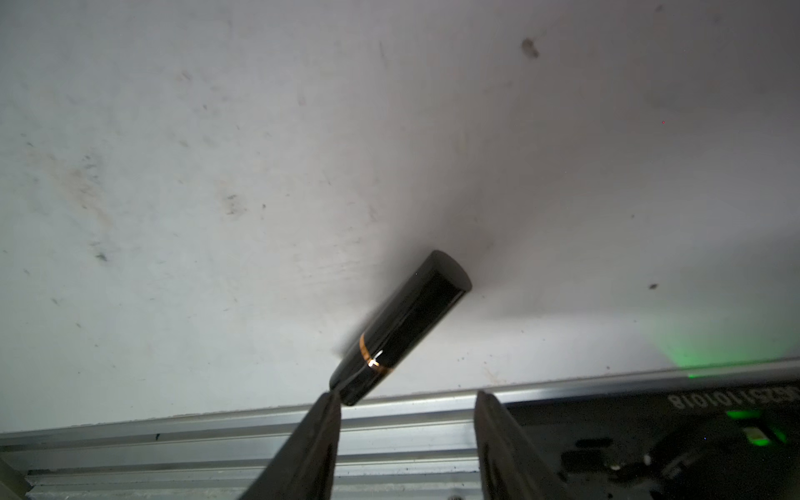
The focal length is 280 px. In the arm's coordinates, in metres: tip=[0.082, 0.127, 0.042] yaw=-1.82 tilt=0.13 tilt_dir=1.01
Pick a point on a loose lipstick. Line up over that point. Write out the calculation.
Loose lipstick: pixel (401, 326)
Going straight down, the gripper lands at: (410, 361)
Gap right in the image ≈ -0.004 m
Gap up in the image ≈ 0.016 m
Image right, in the arm's axes = (cos(yaw), sin(yaw)) = (cos(-1.82), sin(-1.82)) = (-0.247, -0.969)
Image up, in the arm's axes = (-sin(yaw), cos(yaw)) = (0.969, -0.247)
Move = gap right * image right + gap up * image up = -0.004 * (-0.247, -0.969) + 0.016 * (0.969, -0.247) = (0.016, 0.000) m
New position = tip + move = (0.082, 0.127) + (0.016, 0.000) = (0.098, 0.127) m
Length of the move = sqrt(0.016^2 + 0.000^2) = 0.016 m
Lined up before the move (within 0.02 m)? 0.016 < 0.02, so yes
